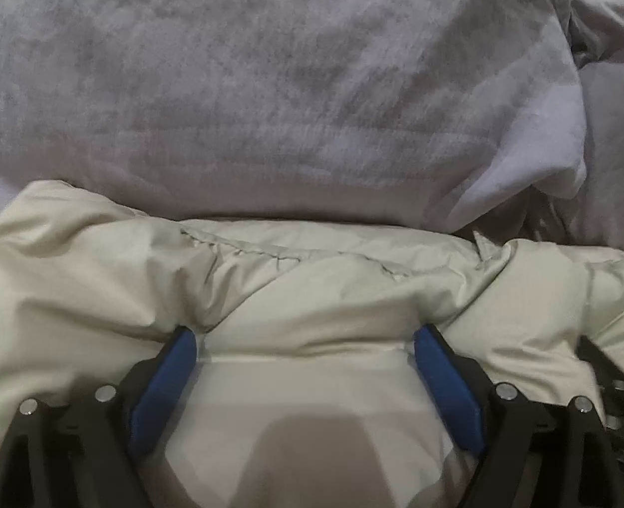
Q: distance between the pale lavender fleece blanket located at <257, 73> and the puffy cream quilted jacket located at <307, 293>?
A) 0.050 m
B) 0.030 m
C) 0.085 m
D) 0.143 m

C

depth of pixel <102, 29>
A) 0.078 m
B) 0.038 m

A

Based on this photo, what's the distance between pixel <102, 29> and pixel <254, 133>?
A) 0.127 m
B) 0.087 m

B

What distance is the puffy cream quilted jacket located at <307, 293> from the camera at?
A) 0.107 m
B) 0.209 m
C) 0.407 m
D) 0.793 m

A

